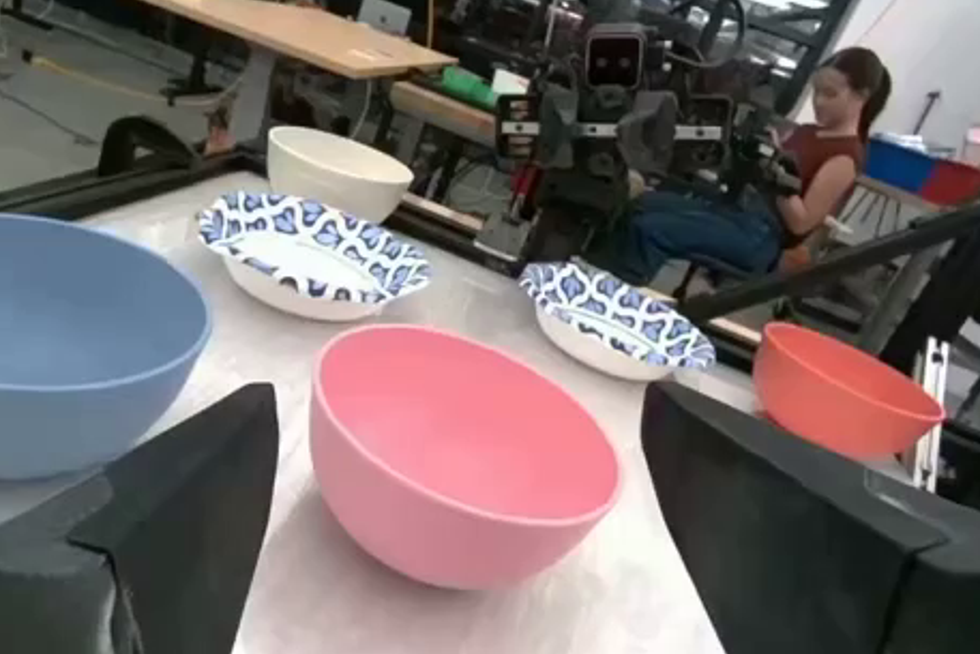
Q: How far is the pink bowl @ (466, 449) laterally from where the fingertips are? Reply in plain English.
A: 2.8 cm to the right.
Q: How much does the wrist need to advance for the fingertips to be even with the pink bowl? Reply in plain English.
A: About 24.0 cm along the axis.
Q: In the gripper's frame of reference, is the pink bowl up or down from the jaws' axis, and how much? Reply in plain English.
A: I'd say 15.8 cm down.
